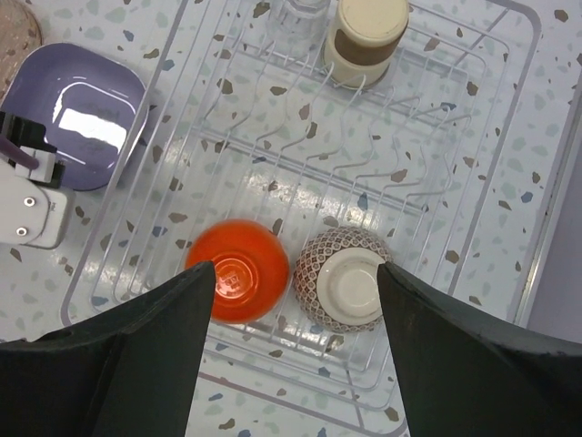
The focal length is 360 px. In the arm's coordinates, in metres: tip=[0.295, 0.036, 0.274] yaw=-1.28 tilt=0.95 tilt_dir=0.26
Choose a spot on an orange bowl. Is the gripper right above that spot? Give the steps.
Orange bowl: at (247, 255)
Going straight down, the gripper lands at: (288, 256)
Gap right in the image ~ -0.038 m
Gap up in the image ~ 0.002 m
Image right, in the arm's axes = (cos(yaw), sin(yaw)) = (cos(-1.28), sin(-1.28)) = (0.287, -0.958)
Image up, in the arm's axes = (-sin(yaw), cos(yaw)) = (0.958, 0.287)
Move = gap right * image right + gap up * image up = -0.038 * (0.287, -0.958) + 0.002 * (0.958, 0.287) = (-0.009, 0.037) m
Goal = tip + move = (0.295, 0.036) + (-0.009, 0.037) = (0.286, 0.073) m
Distance to move = sqrt((-0.009)**2 + 0.037**2) = 0.038 m
Lined up (within 0.02 m)? 0.038 >= 0.02, so no
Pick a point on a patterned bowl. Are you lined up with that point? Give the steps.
Patterned bowl: at (334, 275)
Going straight down, the gripper lands at: (288, 256)
Gap right in the image ~ 0.042 m
Gap up in the image ~ -0.017 m
Image right, in the arm's axes = (cos(yaw), sin(yaw)) = (cos(-1.28), sin(-1.28)) = (0.287, -0.958)
Image up, in the arm's axes = (-sin(yaw), cos(yaw)) = (0.958, 0.287)
Move = gap right * image right + gap up * image up = 0.042 * (0.287, -0.958) + (-0.017) * (0.958, 0.287) = (-0.004, -0.045) m
Goal = tip + move = (0.295, 0.036) + (-0.004, -0.045) = (0.291, -0.009) m
Distance to move = sqrt((-0.004)**2 + (-0.045)**2) = 0.045 m
Lined up (within 0.02 m)? 0.045 >= 0.02, so no
